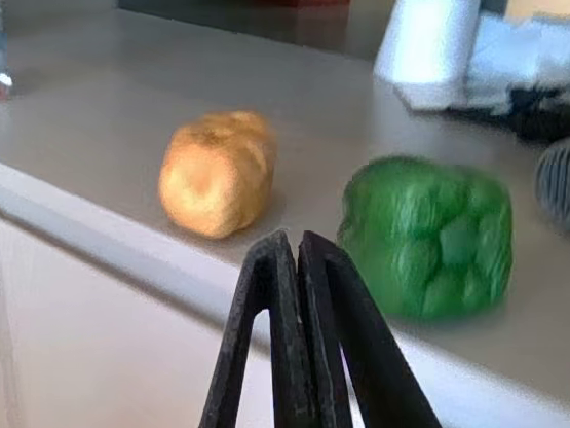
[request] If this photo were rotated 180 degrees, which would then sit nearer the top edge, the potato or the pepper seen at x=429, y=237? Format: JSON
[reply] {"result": "the pepper"}
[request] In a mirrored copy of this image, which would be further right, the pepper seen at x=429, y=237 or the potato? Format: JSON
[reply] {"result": "the potato"}
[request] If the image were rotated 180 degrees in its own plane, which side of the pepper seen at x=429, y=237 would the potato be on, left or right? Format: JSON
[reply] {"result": "right"}
